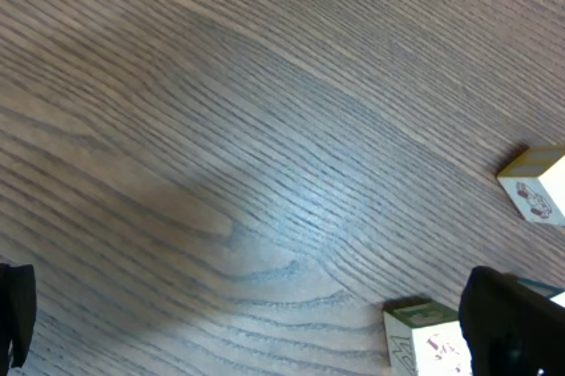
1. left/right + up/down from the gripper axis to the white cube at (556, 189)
16.2 cm right, 4.4 cm down
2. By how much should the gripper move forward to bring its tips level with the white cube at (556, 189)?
11.0 cm
